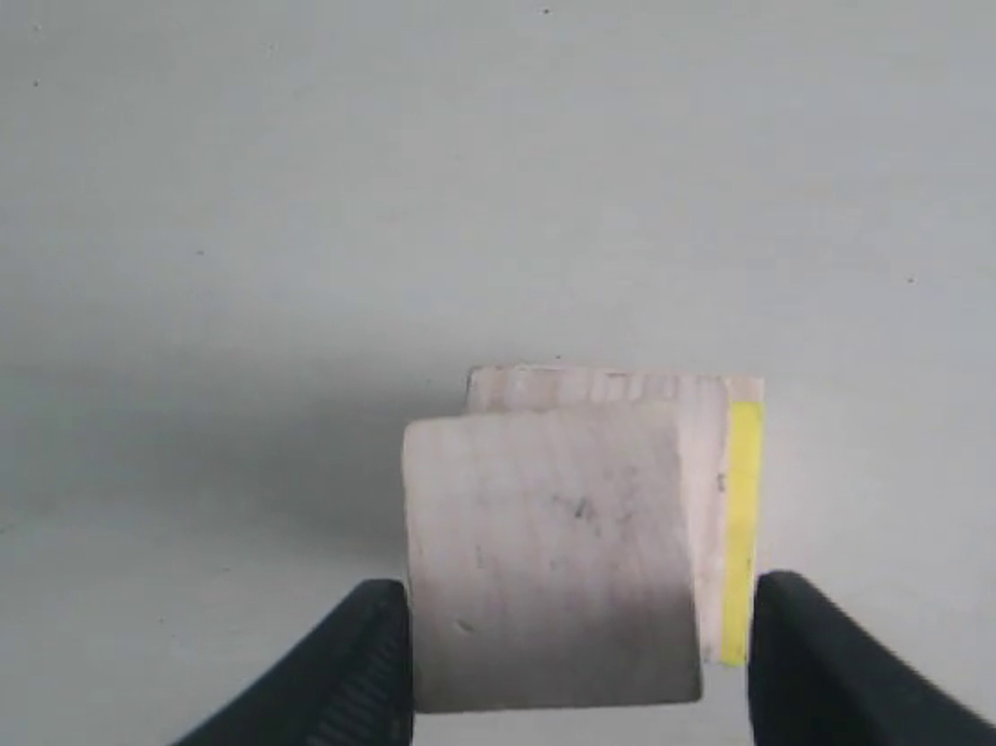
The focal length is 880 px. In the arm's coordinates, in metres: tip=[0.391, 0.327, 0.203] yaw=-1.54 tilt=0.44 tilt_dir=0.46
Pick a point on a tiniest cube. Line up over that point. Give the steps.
Tiniest cube: at (548, 556)
Going straight down, the gripper lands at: (583, 643)
Offset right in the image ≈ -0.005 m
Offset up in the image ≈ 0.012 m
Image right, in the arm's axes = (cos(yaw), sin(yaw)) = (cos(-1.54), sin(-1.54)) = (0.031, -1.000)
Image up, in the arm's axes = (-sin(yaw), cos(yaw)) = (1.000, 0.031)
Move = offset right × image right + offset up × image up = -0.005 × (0.031, -1.000) + 0.012 × (1.000, 0.031) = (0.012, 0.005) m
Target = tip + move = (0.391, 0.327) + (0.012, 0.005) = (0.403, 0.332) m
Length of the move = √(0.012² + 0.005²) = 0.013 m
Lined up before the move (within 0.02 m)? 0.013 < 0.02, so yes
